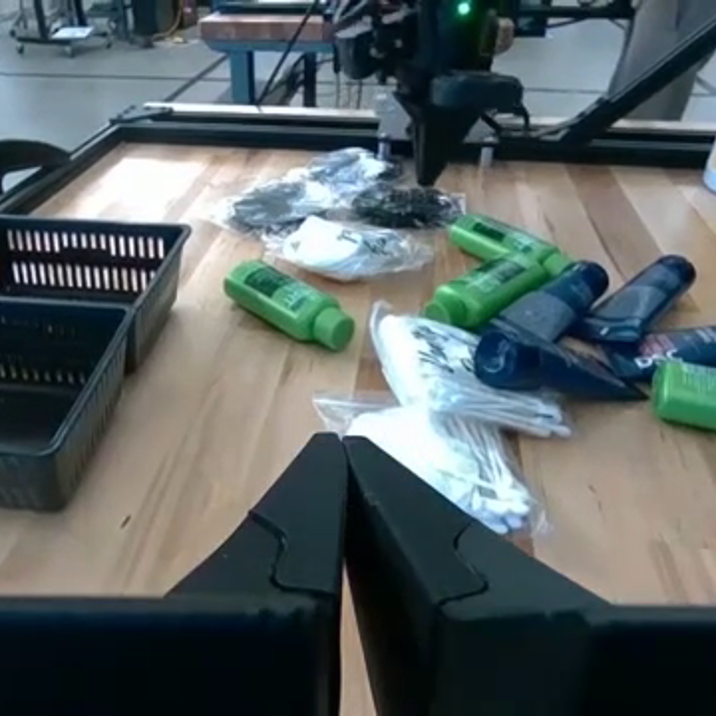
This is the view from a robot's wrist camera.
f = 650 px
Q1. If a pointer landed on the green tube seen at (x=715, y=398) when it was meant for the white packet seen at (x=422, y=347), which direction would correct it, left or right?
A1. Left

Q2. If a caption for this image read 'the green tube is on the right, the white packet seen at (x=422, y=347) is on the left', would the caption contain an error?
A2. No

